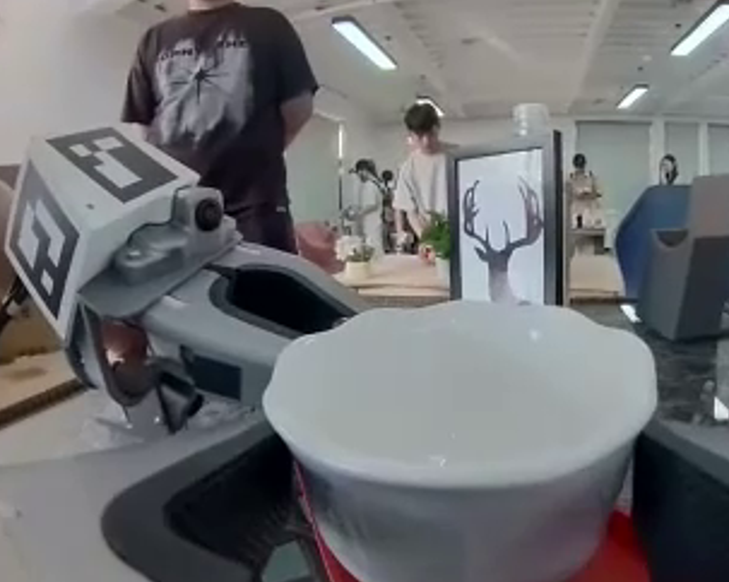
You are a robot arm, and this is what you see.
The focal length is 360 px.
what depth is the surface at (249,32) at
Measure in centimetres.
84 cm
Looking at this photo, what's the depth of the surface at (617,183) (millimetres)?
3681 mm
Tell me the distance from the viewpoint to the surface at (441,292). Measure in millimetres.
1373 mm
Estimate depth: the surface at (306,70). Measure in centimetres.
96 cm
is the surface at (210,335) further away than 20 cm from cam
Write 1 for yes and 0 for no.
0
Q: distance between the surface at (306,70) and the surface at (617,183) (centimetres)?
435 cm
